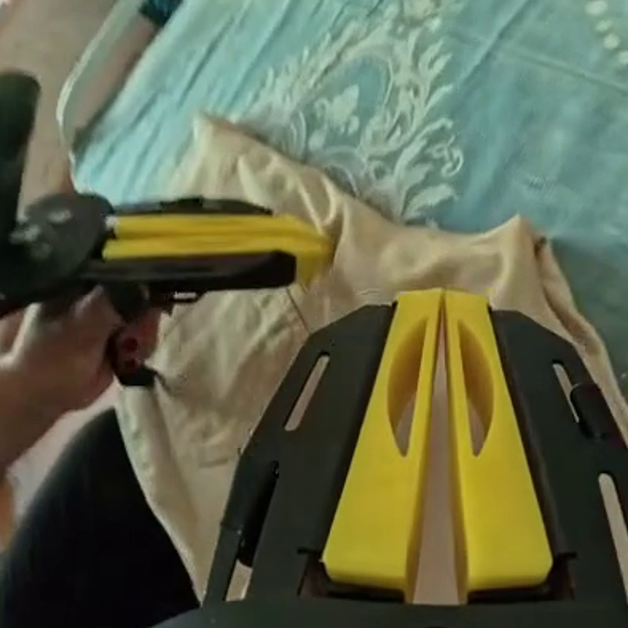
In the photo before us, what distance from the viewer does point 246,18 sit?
54.8cm

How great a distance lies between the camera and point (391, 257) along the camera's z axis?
0.829 ft

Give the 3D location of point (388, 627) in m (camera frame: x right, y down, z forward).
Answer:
(0.007, 0.039, 0.047)

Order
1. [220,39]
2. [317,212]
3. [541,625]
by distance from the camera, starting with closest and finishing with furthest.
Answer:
[541,625] < [317,212] < [220,39]

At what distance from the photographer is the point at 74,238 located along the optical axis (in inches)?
8.81

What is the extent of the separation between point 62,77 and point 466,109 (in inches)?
131.14

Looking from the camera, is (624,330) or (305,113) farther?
(305,113)

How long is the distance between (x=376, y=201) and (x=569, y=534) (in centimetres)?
27.0

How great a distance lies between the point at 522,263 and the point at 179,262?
16.2 centimetres

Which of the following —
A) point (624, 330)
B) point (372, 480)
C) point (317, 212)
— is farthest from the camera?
point (317, 212)

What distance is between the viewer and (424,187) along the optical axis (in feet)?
0.907

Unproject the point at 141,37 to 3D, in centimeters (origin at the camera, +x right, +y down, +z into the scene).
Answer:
(-120.3, -171.6, 253.6)

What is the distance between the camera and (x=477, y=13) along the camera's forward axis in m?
0.283

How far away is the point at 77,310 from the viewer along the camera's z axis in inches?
9.43

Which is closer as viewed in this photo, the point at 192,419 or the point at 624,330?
the point at 624,330

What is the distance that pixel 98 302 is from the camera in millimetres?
239

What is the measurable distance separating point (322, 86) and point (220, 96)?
187 mm

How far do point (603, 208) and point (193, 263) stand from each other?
0.206m

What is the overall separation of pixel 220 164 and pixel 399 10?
0.209 metres

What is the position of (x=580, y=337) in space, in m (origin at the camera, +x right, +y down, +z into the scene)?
(0.122, 0.011, 0.181)

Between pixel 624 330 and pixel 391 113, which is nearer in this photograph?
pixel 624 330

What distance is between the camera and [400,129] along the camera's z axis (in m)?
0.303

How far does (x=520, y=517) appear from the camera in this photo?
0.201 ft
